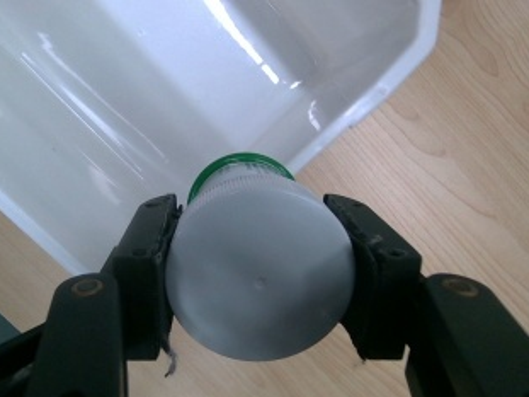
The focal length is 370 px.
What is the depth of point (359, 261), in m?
0.08
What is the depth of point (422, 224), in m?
0.28
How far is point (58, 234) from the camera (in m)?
0.17
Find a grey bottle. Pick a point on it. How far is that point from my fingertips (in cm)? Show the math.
Where the fingertips would meet: pixel (249, 225), depth ≈ 11.2 cm
Grey bottle: pixel (261, 273), depth ≈ 8.0 cm
Forward = object depth - fingertip depth = 8.0 - 11.2 = -3.2 cm
Right of the fingertips ≈ 0.0 cm
Down from the fingertips ≈ 0.8 cm
Straight-line distance = sqrt(forward^2 + right^2 + down^2) = sqrt((-3.2)^2 + 0.0^2 + 0.8^2) = 3.3 cm
